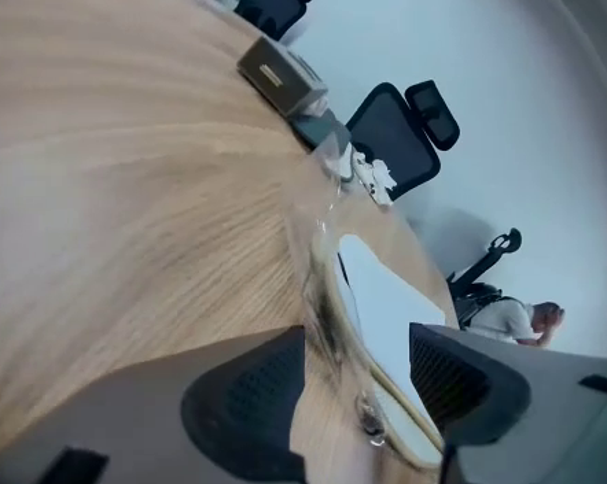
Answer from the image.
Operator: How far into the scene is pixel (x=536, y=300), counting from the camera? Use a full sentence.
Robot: From the look of it, pixel (x=536, y=300) is 1.103 m from the camera.
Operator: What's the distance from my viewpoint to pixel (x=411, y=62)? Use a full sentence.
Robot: The distance between the lens and pixel (x=411, y=62) is 0.954 m.
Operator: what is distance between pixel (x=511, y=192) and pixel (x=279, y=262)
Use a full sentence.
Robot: In the real scene, pixel (x=511, y=192) and pixel (x=279, y=262) are separated by 1.674 m, point to point.
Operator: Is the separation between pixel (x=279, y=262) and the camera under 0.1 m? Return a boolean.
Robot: false
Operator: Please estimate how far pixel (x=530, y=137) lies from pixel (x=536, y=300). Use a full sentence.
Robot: The distance from pixel (x=530, y=137) to pixel (x=536, y=300) is 1.458 m.
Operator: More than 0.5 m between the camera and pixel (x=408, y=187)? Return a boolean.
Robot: true
